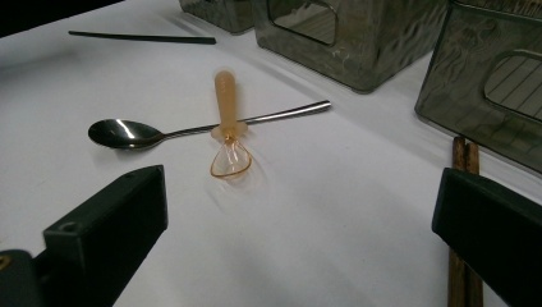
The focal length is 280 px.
### Do you think the spot at pixel (347, 189) or the spot at pixel (127, 261) is closer to the camera? Format: JSON
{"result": "spot at pixel (127, 261)"}

### Which of these two is further from the camera: the spot at pixel (413, 151), the spot at pixel (329, 238)? Format: JSON
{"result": "spot at pixel (413, 151)"}

### How far is the spot at pixel (127, 261) located from the spot at pixel (347, 189)? (Unit: centimetres) Format: JSON
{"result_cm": 12.8}

### Could you estimate how far the spot at pixel (320, 19) is from the camera? (Unit: centimetres) Format: JSON
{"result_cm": 33.3}

### Could you work out the distance between the spot at pixel (413, 151) and the spot at pixel (193, 83)? (Unit: centimetres) Format: JSON
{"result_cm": 20.2}

